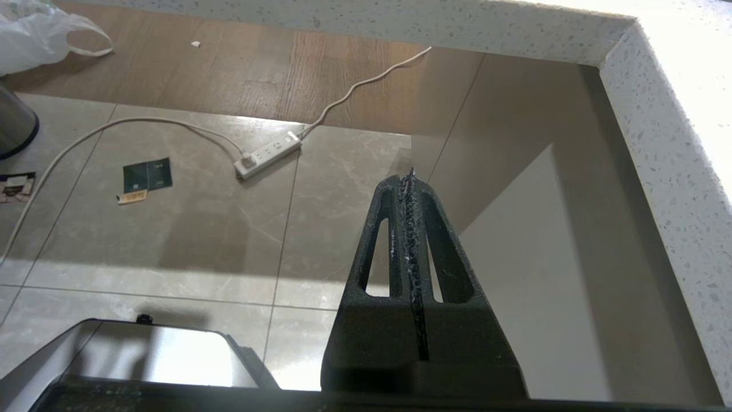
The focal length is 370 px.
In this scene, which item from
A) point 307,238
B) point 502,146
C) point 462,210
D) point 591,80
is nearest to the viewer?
point 591,80

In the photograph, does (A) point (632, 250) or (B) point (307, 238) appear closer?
(A) point (632, 250)

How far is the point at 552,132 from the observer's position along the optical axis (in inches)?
13.34

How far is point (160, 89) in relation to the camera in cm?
125.8

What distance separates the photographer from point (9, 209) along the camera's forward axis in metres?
0.997

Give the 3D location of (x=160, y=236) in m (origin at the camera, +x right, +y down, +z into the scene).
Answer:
(-0.571, 0.072, 1.004)

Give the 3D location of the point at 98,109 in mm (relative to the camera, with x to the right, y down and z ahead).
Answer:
(-885, -329, 1190)

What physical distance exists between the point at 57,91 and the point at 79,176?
1.254ft

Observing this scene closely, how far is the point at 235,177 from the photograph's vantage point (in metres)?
1.118

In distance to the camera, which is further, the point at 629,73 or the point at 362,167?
the point at 362,167

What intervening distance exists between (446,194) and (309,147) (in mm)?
636

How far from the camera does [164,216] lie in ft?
3.395

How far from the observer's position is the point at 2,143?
1.040 meters

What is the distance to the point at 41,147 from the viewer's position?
1.099 m

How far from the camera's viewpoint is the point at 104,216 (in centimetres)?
101.3

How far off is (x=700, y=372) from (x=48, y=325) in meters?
1.172

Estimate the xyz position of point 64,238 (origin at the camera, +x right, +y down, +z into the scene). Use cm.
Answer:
(-81.2, 7.6, 97.4)

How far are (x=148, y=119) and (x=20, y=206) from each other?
418 mm

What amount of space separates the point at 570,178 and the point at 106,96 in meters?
1.429

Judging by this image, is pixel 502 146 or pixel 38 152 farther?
pixel 38 152

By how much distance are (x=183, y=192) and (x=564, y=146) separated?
1038 mm

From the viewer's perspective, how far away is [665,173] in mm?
198

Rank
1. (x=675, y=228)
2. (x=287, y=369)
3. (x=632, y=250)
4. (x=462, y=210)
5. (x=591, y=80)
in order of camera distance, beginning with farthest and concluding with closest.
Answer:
(x=287, y=369) > (x=462, y=210) > (x=591, y=80) > (x=632, y=250) > (x=675, y=228)
